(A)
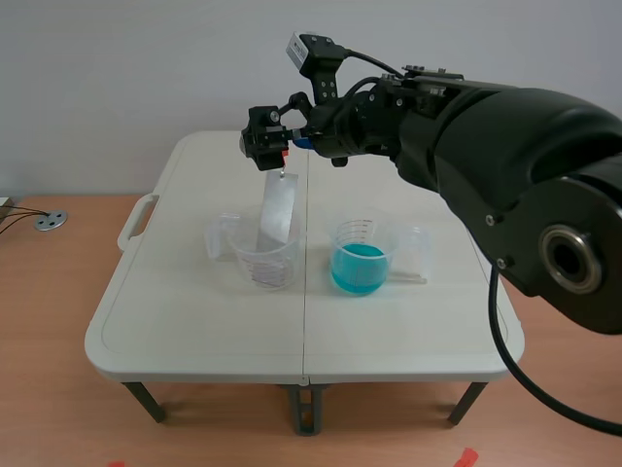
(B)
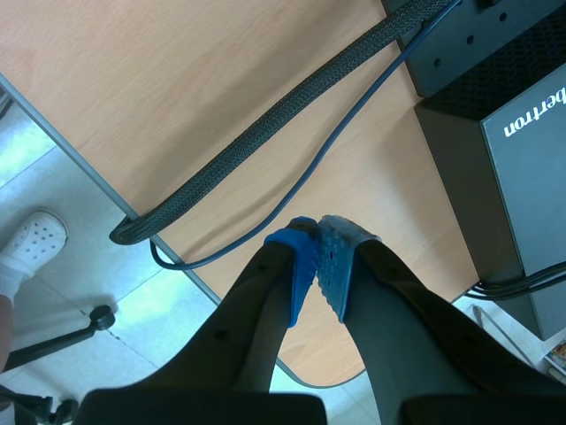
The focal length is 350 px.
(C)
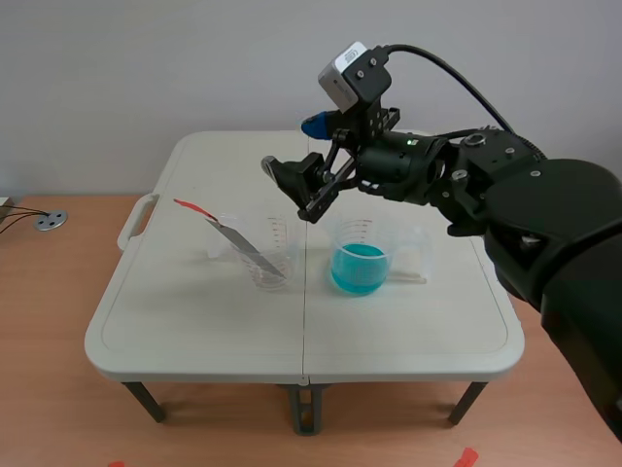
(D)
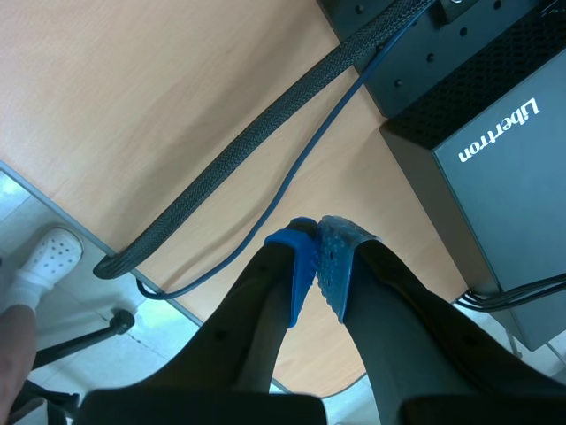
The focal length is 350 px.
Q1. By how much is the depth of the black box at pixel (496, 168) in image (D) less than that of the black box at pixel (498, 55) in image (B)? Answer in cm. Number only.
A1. 3.5

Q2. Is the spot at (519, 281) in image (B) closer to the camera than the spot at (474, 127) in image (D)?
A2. Nope

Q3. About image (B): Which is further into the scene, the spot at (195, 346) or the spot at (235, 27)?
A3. spot at (235, 27)

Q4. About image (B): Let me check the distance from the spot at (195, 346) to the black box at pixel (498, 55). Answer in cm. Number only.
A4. 30.7

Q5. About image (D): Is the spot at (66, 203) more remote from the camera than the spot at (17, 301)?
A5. Nope

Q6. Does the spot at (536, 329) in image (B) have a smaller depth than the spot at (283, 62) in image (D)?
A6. Nope

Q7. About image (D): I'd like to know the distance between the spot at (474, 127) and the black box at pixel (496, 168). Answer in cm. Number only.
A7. 3.7

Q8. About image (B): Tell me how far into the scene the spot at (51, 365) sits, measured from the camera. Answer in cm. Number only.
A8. 107.5

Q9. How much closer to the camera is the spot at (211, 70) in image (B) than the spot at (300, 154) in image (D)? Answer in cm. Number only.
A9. 4.0

